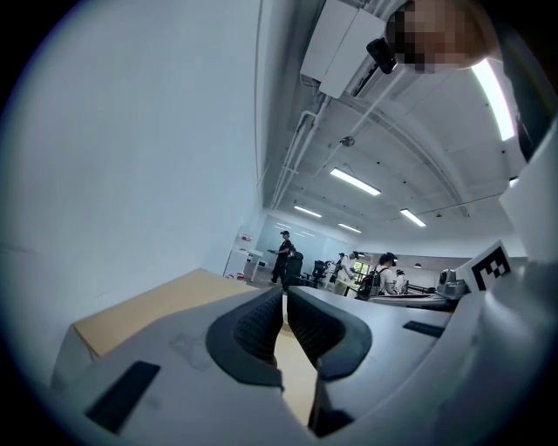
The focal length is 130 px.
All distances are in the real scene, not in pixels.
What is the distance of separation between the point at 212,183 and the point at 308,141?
161.9cm

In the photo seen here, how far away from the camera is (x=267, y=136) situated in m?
1.72

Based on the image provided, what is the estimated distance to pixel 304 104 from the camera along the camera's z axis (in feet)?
5.73

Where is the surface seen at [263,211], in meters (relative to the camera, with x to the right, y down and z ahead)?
(-0.609, -0.395, 4.528)

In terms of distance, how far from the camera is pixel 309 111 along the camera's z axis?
4.233ft

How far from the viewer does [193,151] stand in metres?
0.49

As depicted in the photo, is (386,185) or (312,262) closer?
(386,185)

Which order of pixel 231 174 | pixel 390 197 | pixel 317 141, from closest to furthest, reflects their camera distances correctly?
pixel 231 174 → pixel 317 141 → pixel 390 197

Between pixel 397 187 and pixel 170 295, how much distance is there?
434.0 centimetres

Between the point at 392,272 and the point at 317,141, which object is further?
the point at 317,141

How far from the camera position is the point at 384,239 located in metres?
4.16

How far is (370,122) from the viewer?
1643 mm

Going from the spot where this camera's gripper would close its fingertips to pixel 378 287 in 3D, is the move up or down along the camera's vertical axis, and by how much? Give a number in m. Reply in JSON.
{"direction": "down", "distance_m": 0.806}

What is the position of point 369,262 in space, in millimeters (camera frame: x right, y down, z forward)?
(3334, 1526, 4349)

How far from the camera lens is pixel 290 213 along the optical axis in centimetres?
458.7

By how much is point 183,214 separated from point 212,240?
579 mm

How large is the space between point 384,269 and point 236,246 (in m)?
2.23

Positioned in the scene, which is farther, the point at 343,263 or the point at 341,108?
the point at 343,263

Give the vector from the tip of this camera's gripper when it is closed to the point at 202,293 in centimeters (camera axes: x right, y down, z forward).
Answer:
(-44.5, 34.6, 50.8)

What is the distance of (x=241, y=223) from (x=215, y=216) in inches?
45.47

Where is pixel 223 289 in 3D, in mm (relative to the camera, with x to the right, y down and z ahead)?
(-383, 447, 779)

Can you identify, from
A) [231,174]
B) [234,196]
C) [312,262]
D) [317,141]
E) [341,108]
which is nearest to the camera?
[231,174]

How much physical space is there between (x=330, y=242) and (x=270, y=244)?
2.13 m

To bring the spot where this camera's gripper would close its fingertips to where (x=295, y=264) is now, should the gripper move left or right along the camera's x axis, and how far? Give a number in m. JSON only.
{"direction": "right", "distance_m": 0.256}

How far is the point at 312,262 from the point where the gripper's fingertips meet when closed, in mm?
4642

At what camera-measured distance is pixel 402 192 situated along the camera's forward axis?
2.74m

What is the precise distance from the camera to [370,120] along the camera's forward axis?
147.8cm
